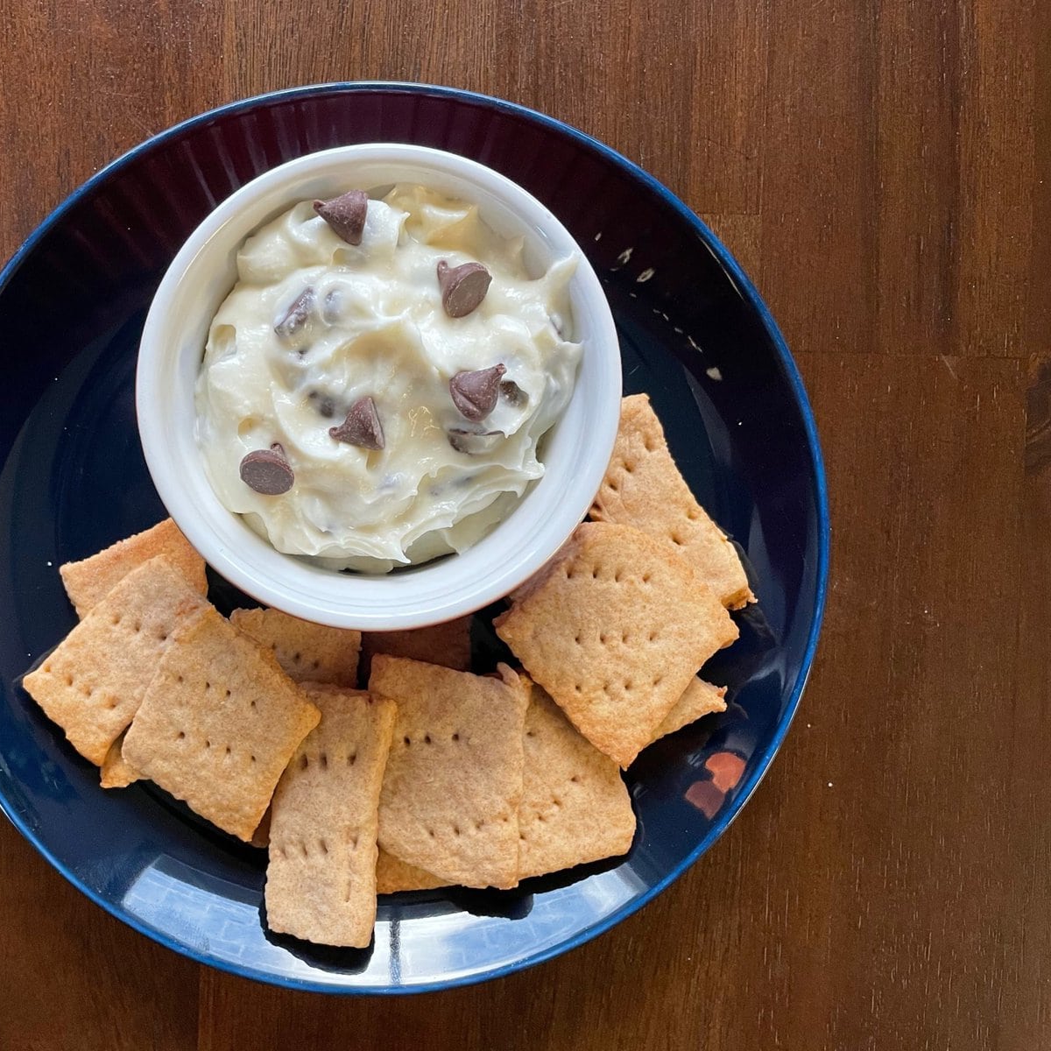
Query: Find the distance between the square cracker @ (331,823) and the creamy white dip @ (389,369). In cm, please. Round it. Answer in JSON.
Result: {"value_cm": 10}
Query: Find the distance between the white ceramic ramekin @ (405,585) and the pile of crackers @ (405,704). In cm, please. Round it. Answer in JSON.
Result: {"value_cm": 4}
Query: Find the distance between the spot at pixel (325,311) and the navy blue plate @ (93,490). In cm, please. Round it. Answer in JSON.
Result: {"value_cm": 8}
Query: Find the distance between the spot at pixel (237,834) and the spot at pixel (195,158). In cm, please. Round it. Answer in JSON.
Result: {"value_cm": 14}
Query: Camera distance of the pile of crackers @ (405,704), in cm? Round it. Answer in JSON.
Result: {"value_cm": 33}
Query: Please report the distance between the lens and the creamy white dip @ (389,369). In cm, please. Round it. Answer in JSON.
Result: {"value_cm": 28}
